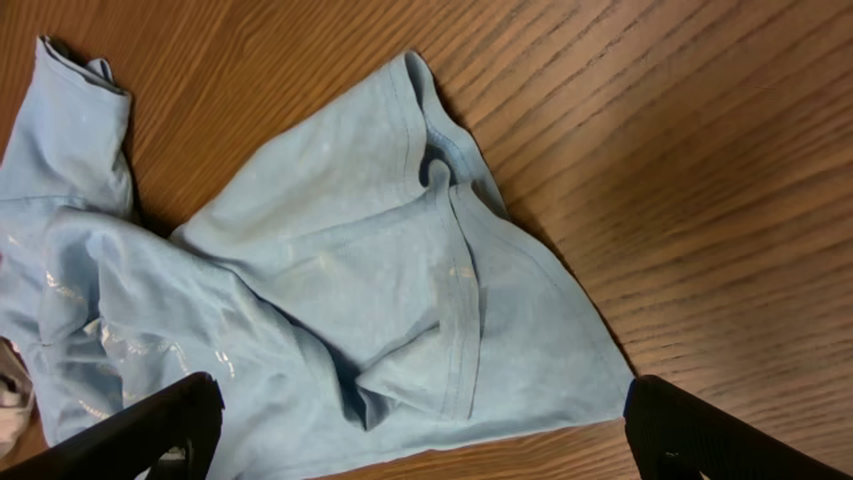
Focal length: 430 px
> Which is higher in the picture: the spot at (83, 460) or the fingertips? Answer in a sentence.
In the picture, the fingertips appear higher than the spot at (83, 460).
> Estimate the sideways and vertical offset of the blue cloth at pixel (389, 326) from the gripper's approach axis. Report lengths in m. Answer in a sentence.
Go 0.019 meters to the left and 0.076 meters down.
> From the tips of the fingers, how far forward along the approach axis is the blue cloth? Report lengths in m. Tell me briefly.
About 0.131 meters.
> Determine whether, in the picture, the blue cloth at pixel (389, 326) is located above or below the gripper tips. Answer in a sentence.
In the picture, the blue cloth at pixel (389, 326) is above the gripper tips.
